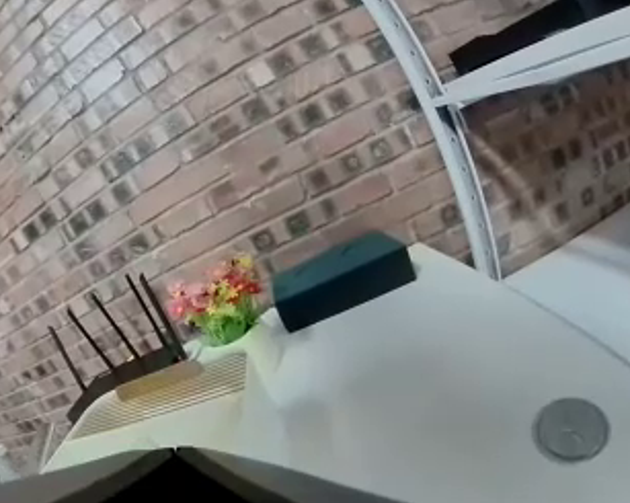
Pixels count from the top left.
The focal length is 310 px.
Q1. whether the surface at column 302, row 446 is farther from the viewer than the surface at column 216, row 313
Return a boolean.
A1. False

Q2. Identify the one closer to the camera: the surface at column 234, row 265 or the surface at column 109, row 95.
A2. The surface at column 234, row 265.

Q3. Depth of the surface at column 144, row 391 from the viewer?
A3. 0.261 meters.

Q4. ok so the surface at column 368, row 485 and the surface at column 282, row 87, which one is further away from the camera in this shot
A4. The surface at column 282, row 87.

